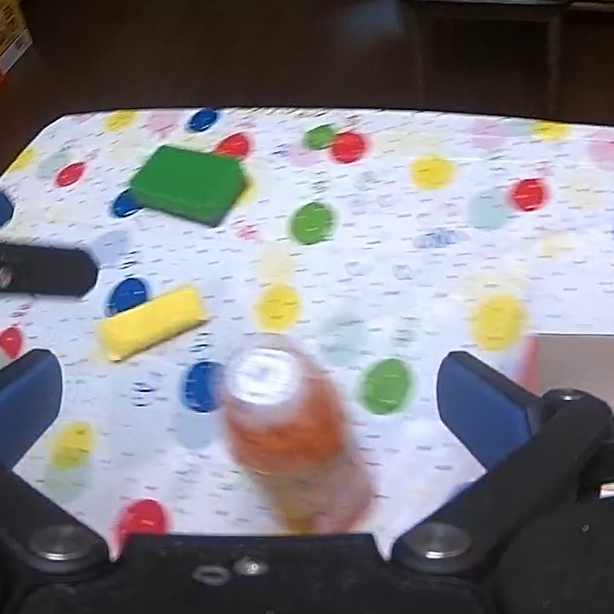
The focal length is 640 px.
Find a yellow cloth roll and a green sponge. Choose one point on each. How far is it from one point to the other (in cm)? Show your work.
Yellow cloth roll: pixel (173, 312), depth ≈ 53.2 cm
Green sponge: pixel (192, 185), depth ≈ 62.1 cm
Gap across the image ≈ 11.1 cm
Depth gap = 62.1 - 53.2 = 8.9 cm
Straight-line distance = √(gap across the image² + depth gap²) = √(11.1² + 8.9²) = 14.2 cm
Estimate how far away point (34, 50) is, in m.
2.691
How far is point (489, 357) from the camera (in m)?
0.448
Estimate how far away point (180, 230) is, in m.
0.621
